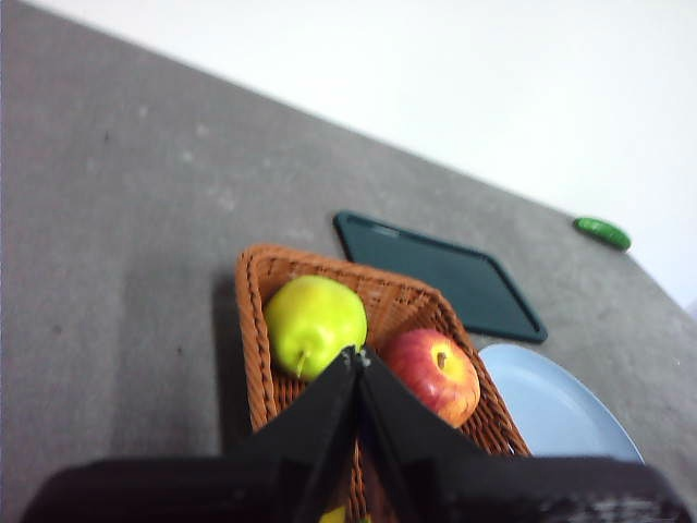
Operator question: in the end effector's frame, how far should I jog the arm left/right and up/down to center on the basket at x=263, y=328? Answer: left 6 cm / down 7 cm
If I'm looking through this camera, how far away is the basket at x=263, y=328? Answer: 29 cm
